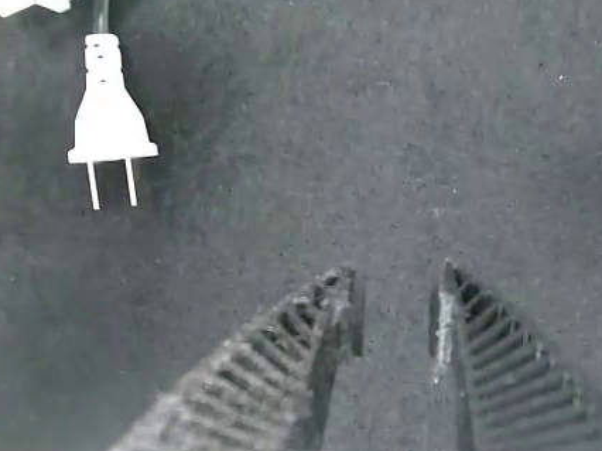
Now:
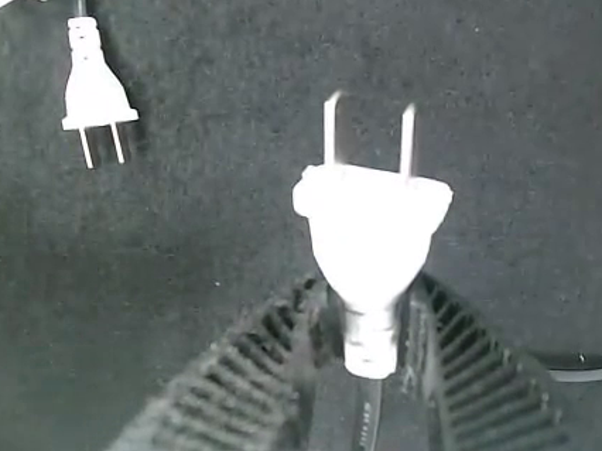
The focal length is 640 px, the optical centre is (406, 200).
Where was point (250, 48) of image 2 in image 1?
[295, 83]
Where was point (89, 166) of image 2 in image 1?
[95, 206]
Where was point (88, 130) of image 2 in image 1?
[97, 165]
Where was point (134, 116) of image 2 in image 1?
[153, 152]
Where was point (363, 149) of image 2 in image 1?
[419, 207]
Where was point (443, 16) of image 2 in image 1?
[522, 59]
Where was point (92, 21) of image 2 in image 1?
[114, 39]
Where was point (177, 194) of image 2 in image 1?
[194, 245]
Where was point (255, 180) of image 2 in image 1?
[287, 234]
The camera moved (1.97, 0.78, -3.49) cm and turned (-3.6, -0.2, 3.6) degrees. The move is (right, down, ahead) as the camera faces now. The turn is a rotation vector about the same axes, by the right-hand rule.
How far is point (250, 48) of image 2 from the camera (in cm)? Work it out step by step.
In image 1: (295, 83)
Lens distortion: small
With the camera's turn undone = (295, 83) rotated by (3.6, 0.2, -3.6) degrees = (287, 48)
Parallax in x = 287 − 250 = 37 px
Pixels from centre = 287 − 406 = -119 px
Depth = (focal length × move right − pixels from centre × move ahead) ÷ parallax = (640 × 1.97 − (-119) × (-3.49)) ÷ 37 = (1260.8 − 415.31) ÷ 37 = 845.49 ÷ 37 = 22.9 cm
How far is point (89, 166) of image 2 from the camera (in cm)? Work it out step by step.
In image 1: (95, 206)
Lens distortion: small
With the camera's turn undone = (95, 206) rotated by (3.6, 0.2, -3.6) degrees = (97, 185)
Parallax in y = 185 − 166 = 19 px
Pixels from centre = 185 − 200 = -15 px
Depth = (focal length × move down − pixels from centre × move ahead) ÷ parallax = (640 × 0.78 − (-15) × (-3.49)) ÷ 19 = (499.2 − 52.35) ÷ 19 = 446.85 ÷ 19 = 23.5 cm
